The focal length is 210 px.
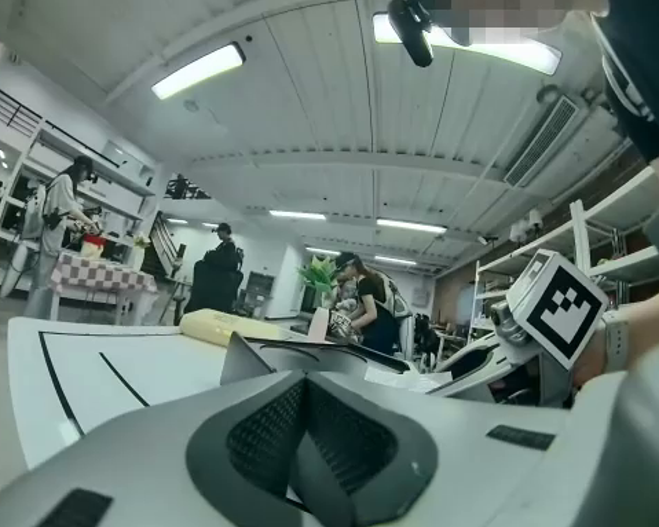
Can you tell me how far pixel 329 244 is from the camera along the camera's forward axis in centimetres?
520.8

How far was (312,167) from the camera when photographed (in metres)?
3.10

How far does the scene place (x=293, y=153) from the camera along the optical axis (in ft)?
9.29

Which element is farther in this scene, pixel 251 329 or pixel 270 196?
pixel 270 196

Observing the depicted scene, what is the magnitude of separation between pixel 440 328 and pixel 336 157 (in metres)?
4.44

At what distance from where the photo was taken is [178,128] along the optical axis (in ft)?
8.03

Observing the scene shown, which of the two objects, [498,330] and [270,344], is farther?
[270,344]

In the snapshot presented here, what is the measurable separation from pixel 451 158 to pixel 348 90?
1.53m

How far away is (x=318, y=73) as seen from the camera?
1.58 meters

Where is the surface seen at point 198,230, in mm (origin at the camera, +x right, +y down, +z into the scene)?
(-3297, -845, 4653)

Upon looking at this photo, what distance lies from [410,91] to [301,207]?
132.42 inches

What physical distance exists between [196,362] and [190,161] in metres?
4.45

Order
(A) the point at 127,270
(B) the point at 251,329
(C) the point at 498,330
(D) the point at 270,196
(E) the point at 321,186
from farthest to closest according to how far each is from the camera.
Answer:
(D) the point at 270,196 → (E) the point at 321,186 → (A) the point at 127,270 → (B) the point at 251,329 → (C) the point at 498,330

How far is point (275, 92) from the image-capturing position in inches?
72.95

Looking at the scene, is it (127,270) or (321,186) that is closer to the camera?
(127,270)

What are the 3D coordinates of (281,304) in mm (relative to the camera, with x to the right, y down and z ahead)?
(-1180, 1027, 4990)

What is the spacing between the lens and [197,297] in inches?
70.64

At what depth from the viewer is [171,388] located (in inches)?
7.51

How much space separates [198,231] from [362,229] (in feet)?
13.24

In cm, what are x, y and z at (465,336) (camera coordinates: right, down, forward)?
(290.4, 153.6, 392.5)

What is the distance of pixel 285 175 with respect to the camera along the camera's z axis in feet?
11.42

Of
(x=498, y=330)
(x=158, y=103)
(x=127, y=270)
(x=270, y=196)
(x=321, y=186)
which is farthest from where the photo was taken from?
(x=270, y=196)

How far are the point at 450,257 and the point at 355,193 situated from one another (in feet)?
9.64
